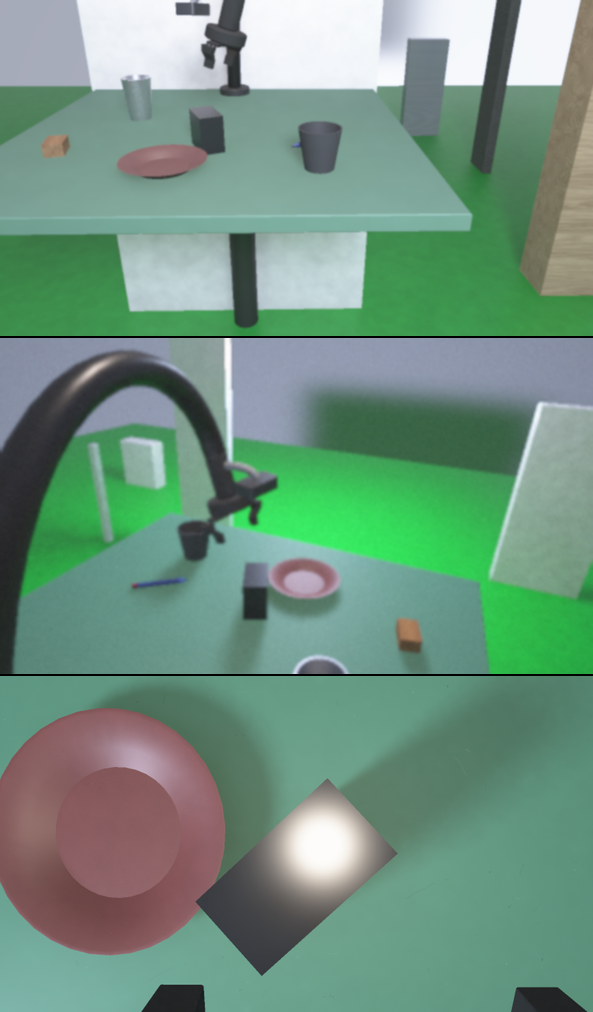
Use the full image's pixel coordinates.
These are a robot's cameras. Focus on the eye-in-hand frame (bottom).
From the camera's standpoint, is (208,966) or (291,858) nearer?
(291,858)

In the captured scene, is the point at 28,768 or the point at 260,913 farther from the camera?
the point at 28,768

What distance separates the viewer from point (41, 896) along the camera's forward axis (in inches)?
10.05

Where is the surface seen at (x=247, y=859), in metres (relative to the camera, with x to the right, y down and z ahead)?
(-0.023, 0.007, 0.180)

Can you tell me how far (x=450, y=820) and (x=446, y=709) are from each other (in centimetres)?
7.0

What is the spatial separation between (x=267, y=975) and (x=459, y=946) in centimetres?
12.7

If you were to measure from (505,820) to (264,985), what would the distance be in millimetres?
189

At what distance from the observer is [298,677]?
252 mm

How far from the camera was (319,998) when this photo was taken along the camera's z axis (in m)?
0.25

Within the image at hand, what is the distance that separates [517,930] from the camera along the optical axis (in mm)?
243

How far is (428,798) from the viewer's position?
24.6cm

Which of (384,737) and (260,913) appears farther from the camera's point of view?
(384,737)

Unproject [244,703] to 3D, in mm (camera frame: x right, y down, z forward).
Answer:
(-35, -94, 256)

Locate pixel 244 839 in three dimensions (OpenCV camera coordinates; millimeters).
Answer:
(-35, -4, 257)

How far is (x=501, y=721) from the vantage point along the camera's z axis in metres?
0.24

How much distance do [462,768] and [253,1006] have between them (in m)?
0.21

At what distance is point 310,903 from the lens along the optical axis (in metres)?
0.18

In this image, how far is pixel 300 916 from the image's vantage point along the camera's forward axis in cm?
17.9

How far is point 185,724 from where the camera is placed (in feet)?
0.85

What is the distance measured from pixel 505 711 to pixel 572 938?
5.85 inches
